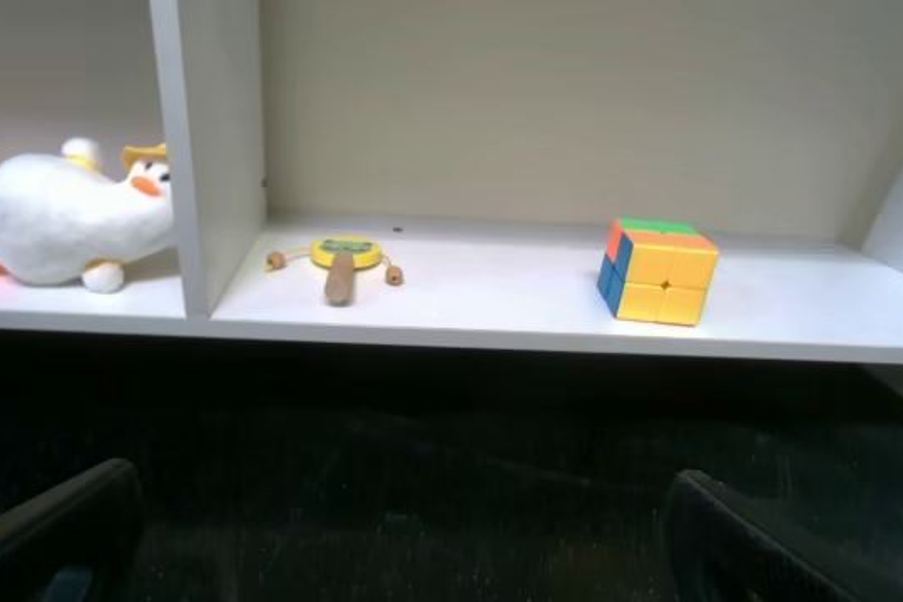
- How much more forward travel do the fingers need to be level with the cube located at (661,260)? Give it in centimeters. Reply in plain English.
- Estimated 23.2 cm.
- Is the separation between the white duck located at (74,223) and the tool tip below 60 cm? True or false?
- true
- left or right for the cube located at (661,260)
Reply in plain English.
- The answer is right.
